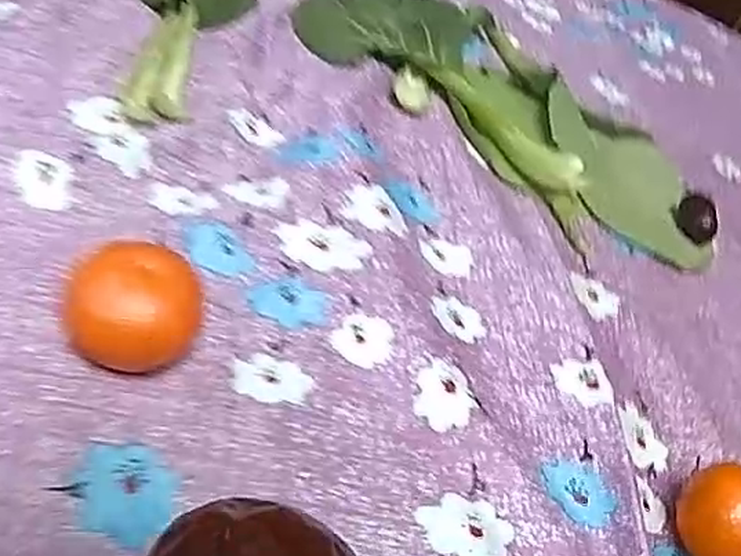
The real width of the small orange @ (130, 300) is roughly 3 cm.
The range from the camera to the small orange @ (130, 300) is 19 cm.
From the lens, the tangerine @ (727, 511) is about 21 cm away.
